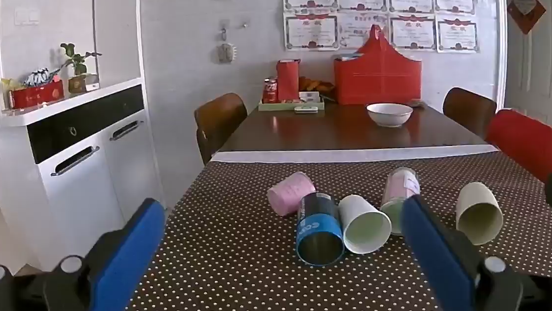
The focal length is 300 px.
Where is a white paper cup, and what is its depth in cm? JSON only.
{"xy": [367, 228], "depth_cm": 42.0}
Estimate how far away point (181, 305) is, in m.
0.32
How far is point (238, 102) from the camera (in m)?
1.39
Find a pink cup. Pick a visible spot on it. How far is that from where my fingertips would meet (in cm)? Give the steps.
Where the fingertips would meet: at (280, 195), depth ≈ 13.1 cm
Pink cup: at (285, 196), depth ≈ 51.5 cm
Forward = object depth - fingertip depth = 51.5 - 13.1 = 38.4 cm
Right of the fingertips ≈ 0.7 cm
Down from the fingertips ≈ 10.4 cm
Straight-line distance = √(forward² + right² + down²) = √(38.4² + 0.7² + 10.4²) = 39.8 cm
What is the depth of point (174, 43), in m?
1.60
